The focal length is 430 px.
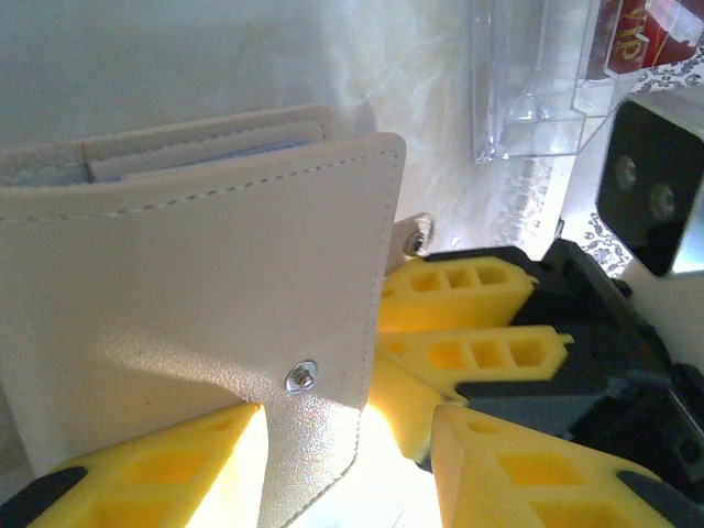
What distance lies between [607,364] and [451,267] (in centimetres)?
5.7

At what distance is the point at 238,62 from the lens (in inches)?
3.34

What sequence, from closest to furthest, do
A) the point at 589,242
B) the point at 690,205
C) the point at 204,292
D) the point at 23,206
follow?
the point at 23,206 < the point at 204,292 < the point at 690,205 < the point at 589,242

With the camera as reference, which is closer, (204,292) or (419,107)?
(204,292)

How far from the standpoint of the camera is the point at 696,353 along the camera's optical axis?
0.13m

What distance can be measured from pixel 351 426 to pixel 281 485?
0.081 feet

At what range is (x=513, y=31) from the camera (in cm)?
21.1

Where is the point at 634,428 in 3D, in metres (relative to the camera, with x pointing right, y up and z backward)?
(0.086, -0.048, -0.127)

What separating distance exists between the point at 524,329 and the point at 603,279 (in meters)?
0.05

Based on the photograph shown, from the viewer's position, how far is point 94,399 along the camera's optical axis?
2.53 inches

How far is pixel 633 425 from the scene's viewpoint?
0.13m

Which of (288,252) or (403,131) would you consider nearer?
(288,252)

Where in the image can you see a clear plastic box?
[529, 100]

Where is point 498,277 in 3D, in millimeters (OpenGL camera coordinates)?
(54, -4, -152)

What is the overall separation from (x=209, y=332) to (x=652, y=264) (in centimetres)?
11.8

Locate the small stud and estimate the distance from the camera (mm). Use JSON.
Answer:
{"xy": [299, 376], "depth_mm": 96}

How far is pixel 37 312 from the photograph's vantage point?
0.06 meters

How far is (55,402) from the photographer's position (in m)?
0.06

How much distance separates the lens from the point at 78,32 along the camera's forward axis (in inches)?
2.39
